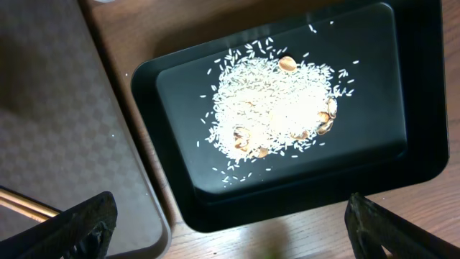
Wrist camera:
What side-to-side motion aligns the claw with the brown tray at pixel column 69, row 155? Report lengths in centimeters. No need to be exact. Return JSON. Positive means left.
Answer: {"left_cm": 19}
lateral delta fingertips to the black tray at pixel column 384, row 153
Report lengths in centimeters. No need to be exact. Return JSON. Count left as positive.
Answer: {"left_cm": -18}
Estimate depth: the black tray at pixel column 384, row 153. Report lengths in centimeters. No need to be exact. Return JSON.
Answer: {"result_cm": 26}
